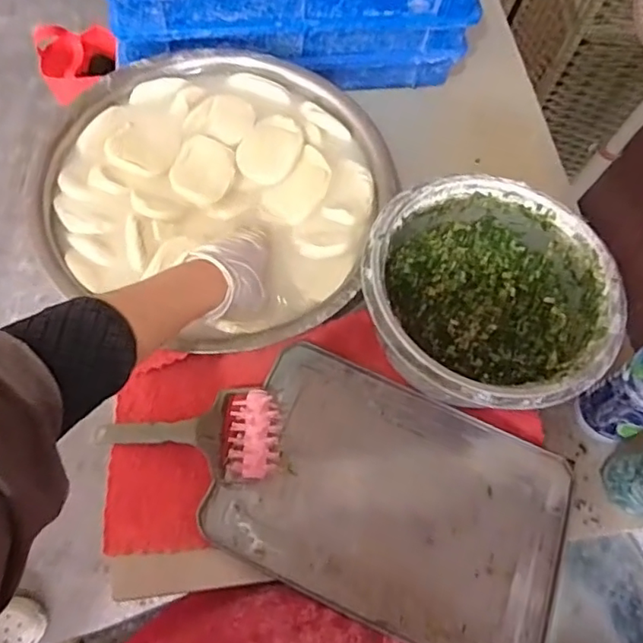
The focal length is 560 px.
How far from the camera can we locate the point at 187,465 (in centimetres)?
57.5

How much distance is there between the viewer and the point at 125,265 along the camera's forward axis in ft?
1.829

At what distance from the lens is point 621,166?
1407 mm

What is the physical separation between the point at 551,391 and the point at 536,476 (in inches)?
5.38

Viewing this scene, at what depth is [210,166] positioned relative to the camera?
620 millimetres

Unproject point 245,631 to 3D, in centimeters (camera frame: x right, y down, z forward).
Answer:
(-6.9, 27.6, 49.3)

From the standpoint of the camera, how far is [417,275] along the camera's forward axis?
26.01 inches

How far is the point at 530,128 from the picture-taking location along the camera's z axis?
85.9 cm

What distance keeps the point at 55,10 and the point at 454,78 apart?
63.01 inches

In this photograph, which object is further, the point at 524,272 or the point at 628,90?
the point at 628,90

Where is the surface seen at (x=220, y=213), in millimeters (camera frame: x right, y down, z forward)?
(-110, -117, 602)

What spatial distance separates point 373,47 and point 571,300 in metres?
0.412

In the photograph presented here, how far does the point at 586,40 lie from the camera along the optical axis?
1171 millimetres

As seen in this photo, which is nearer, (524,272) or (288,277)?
(288,277)

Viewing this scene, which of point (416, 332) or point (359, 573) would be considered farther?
point (416, 332)

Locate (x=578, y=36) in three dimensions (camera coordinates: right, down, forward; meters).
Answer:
(0.509, -0.571, 1.155)

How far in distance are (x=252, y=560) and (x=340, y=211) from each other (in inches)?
14.50

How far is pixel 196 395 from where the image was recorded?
0.610 meters

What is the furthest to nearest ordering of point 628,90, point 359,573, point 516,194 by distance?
1. point 628,90
2. point 516,194
3. point 359,573

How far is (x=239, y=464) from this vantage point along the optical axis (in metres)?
0.543

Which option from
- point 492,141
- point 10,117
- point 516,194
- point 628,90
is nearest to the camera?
point 516,194

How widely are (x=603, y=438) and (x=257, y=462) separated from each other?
369mm

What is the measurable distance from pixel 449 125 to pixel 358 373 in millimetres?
493
